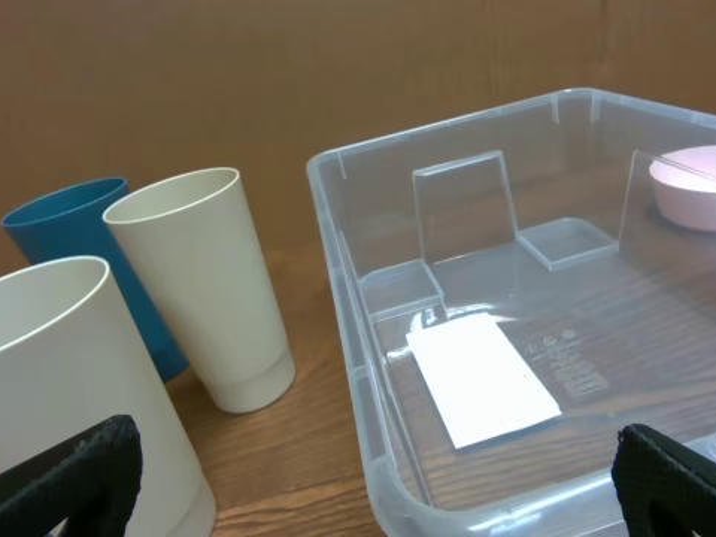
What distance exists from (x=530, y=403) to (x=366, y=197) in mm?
226

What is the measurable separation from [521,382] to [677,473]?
255 mm

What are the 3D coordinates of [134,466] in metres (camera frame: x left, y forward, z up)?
(0.043, 0.096, -0.039)

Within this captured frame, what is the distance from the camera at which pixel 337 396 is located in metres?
0.360

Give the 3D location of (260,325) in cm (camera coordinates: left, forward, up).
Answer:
(6.8, 34.4, -4.0)

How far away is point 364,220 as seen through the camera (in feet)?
1.463

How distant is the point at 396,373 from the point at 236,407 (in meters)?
0.122

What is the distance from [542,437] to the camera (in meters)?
0.282

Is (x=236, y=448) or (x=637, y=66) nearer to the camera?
(x=236, y=448)

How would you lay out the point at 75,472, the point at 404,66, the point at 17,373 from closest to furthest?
1. the point at 75,472
2. the point at 17,373
3. the point at 404,66

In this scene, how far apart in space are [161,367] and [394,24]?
0.416m

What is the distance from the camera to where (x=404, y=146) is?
1.383 ft

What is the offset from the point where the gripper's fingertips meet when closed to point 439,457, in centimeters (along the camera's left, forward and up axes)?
(-4.5, 19.4, -8.0)

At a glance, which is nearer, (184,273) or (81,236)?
(184,273)

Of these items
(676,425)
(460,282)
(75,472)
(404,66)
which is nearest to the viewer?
(75,472)

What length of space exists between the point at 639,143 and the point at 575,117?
7.6 cm

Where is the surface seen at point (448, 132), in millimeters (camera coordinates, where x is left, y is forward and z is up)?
(-79, 421, 119)

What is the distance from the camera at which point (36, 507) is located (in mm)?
69

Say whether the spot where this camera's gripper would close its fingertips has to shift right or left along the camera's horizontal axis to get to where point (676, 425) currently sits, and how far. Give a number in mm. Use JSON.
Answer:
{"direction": "right", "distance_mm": 179}

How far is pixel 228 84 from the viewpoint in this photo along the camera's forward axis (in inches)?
20.88

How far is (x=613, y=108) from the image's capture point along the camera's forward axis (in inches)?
14.62

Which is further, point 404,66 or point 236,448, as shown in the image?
point 404,66

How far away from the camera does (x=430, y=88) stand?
55.4 centimetres

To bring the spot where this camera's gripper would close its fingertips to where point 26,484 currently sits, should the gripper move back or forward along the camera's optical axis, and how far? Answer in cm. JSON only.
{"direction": "back", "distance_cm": 2.6}

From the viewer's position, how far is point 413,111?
1.850ft

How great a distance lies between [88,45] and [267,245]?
0.280 meters

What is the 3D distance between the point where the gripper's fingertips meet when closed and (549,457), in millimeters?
217
